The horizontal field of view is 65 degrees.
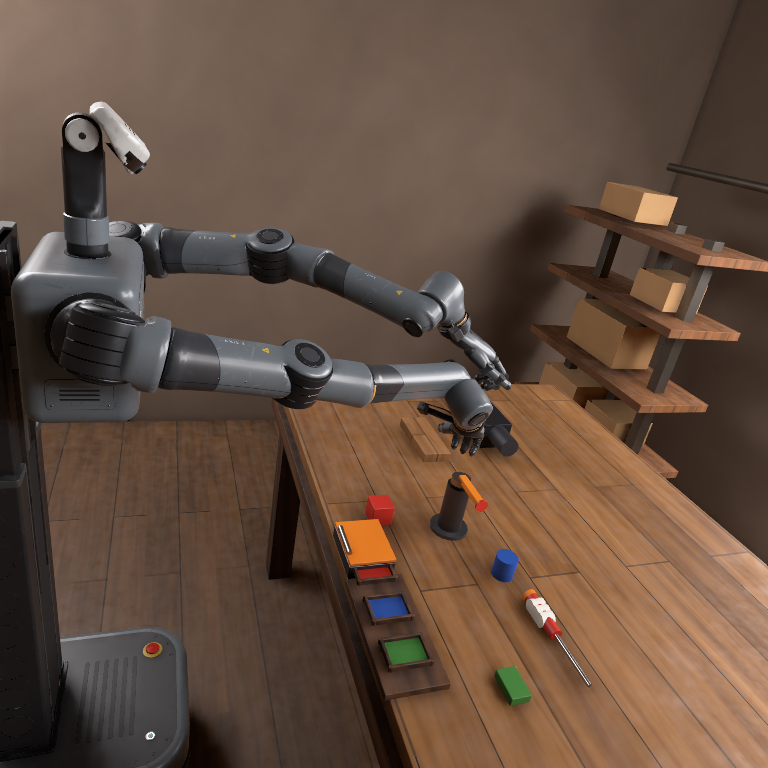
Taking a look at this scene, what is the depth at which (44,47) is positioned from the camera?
2.195 metres

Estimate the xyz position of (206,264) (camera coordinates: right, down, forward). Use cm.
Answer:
(-34.7, -23.4, 118.0)

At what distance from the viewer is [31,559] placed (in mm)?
1115

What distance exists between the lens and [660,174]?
10.602 feet

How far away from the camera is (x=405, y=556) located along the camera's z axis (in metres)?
1.310

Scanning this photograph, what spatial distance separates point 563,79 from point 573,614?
252.4 centimetres

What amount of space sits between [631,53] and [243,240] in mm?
2584

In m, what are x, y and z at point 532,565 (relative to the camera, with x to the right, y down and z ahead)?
(0.333, 0.407, 1.353)

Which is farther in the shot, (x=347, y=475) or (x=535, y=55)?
(x=535, y=55)

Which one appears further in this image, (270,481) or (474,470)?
(270,481)

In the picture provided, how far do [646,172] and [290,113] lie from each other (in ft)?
6.241

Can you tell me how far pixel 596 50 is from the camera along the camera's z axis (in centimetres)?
281.7

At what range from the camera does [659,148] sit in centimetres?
315.7

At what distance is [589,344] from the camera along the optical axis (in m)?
2.767

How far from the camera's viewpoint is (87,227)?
93.1cm

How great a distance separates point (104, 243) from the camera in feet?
3.152

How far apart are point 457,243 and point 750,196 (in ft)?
4.538

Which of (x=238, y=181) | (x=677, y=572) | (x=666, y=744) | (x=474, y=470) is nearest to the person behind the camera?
(x=666, y=744)

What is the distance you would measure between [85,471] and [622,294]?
2.417 meters

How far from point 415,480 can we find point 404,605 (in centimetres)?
45.7

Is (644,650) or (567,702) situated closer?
(567,702)

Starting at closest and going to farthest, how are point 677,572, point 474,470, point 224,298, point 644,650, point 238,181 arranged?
point 644,650
point 677,572
point 474,470
point 238,181
point 224,298

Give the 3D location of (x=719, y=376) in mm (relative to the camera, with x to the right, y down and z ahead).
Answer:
(1666, -37, 2997)
